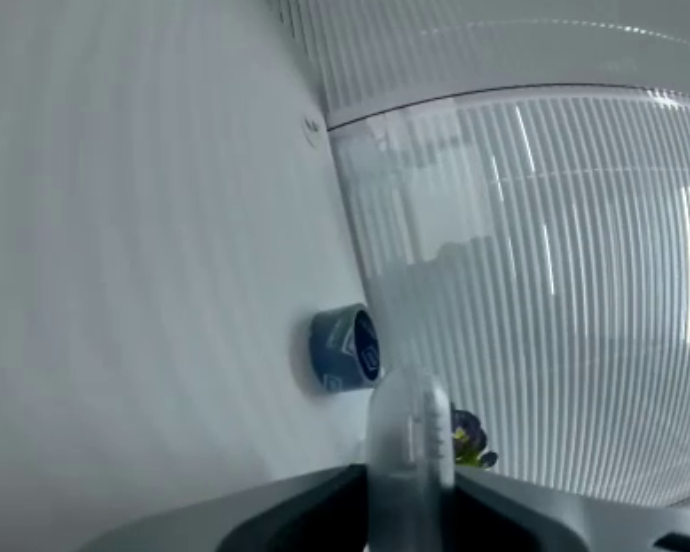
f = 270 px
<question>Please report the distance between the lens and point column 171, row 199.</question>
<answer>168 mm.</answer>
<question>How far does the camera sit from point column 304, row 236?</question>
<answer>330 mm.</answer>
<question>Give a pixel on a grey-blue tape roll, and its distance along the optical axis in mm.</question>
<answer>column 343, row 350, 251 mm</answer>
